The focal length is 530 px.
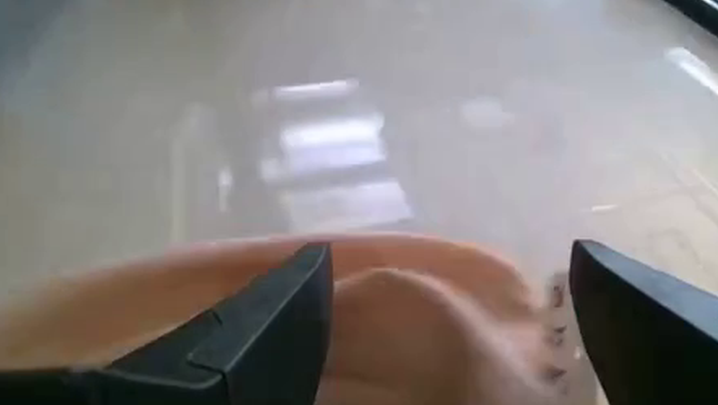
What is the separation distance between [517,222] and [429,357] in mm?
96

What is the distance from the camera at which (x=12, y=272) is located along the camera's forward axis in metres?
0.22

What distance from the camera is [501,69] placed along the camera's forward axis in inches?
12.83

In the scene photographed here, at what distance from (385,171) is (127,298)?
124mm

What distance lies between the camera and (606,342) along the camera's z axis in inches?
3.43

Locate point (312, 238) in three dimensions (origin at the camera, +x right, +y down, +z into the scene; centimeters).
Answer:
(-1.9, 1.4, 22.1)

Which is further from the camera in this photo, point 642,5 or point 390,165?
point 642,5

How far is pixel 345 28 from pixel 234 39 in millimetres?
74

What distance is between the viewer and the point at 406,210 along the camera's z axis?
0.786ft

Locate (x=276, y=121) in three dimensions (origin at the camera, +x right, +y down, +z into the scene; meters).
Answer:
(-0.043, -0.044, 0.285)

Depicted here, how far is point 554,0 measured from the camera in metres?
0.40

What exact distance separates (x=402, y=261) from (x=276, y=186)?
0.09 m

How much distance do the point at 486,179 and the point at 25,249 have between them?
201 millimetres

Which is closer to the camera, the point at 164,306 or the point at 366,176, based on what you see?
the point at 164,306

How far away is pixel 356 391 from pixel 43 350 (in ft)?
0.34

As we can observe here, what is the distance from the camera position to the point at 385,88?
308 mm

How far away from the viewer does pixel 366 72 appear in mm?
320

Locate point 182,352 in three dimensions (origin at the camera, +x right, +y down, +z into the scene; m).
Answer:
(-0.021, 0.018, 0.065)

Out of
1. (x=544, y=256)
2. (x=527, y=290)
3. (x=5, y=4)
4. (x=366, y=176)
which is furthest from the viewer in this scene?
(x=5, y=4)

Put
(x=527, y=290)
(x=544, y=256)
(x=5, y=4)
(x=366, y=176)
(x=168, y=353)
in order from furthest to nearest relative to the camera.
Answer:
1. (x=5, y=4)
2. (x=366, y=176)
3. (x=544, y=256)
4. (x=527, y=290)
5. (x=168, y=353)

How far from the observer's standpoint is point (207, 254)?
197 millimetres

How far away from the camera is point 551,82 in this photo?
1.038 feet

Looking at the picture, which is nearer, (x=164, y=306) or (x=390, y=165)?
(x=164, y=306)
